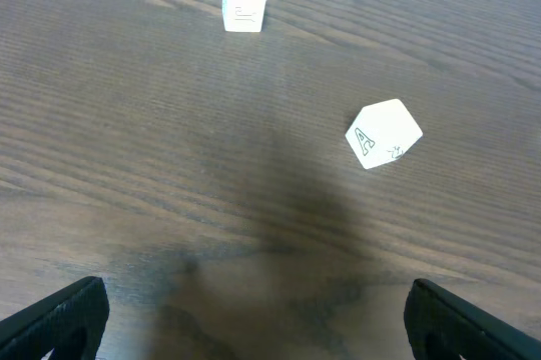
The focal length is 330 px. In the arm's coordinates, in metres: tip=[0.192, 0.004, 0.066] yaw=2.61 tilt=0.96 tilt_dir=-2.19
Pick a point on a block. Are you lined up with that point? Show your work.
Block: pixel (384, 133)
Going straight down, the gripper lands at: (230, 320)
Error right in the image ≈ 0.085 m
Error up in the image ≈ 0.104 m
Image right, in the arm's axes = (cos(yaw), sin(yaw)) = (cos(2.61), sin(2.61)) = (-0.862, 0.507)
Image up, in the arm's axes = (-sin(yaw), cos(yaw)) = (-0.507, -0.862)
Move = error right × image right + error up × image up = 0.085 × (-0.862, 0.507) + 0.104 × (-0.507, -0.862) = (-0.126, -0.047) m
Target = tip + move = (0.192, 0.004) + (-0.126, -0.047) = (0.066, -0.043) m
Length of the move = √((-0.126)² + (-0.047)²) = 0.134 m
Lined up (within 0.02 m)? 0.134 ≥ 0.02, so no
